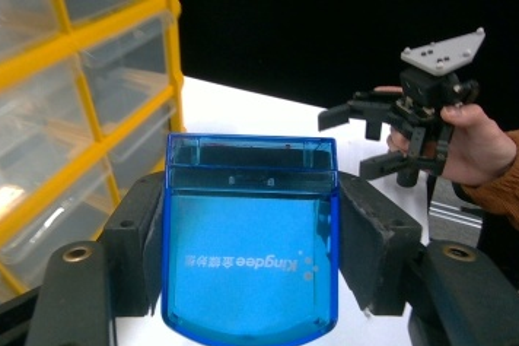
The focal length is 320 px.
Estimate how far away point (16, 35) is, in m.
0.186
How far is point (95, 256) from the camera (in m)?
0.062
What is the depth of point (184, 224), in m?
0.077
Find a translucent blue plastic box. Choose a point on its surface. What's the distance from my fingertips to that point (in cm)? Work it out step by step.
Where the fingertips would meet: pixel (245, 193), depth ≈ 11.2 cm
Translucent blue plastic box: pixel (252, 196), depth ≈ 7.7 cm
Forward = object depth − fingertip depth = 7.7 − 11.2 = -3.5 cm
Right of the fingertips ≈ -0.2 cm
Down from the fingertips ≈ -0.1 cm
Straight-line distance = √(forward² + right² + down²) = √((-3.5)² + (-0.2)² + (-0.1)²) = 3.5 cm
